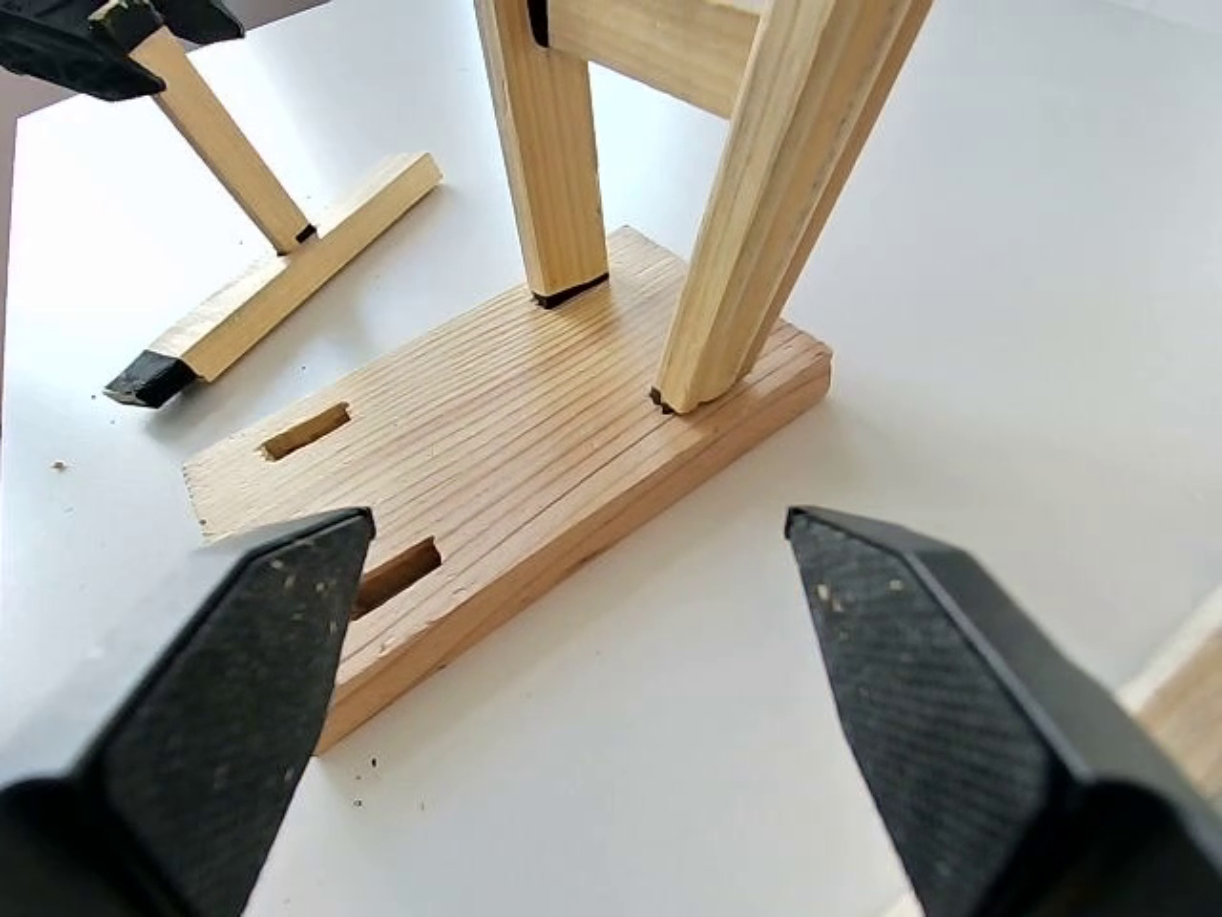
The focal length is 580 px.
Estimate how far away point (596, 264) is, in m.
0.255
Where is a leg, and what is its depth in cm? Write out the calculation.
Location: (541, 86)
Edge pixels: (505, 154), (593, 138)
Size in the image = √((593 - 505)² + (154 - 138)²) = 89 px
True size ≈ 3.5 cm
Distance from the camera = focal length · true size / size in the image = 580 · 3.5 / 89 = 22.8 cm
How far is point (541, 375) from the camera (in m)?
0.231
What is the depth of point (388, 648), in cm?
17.5
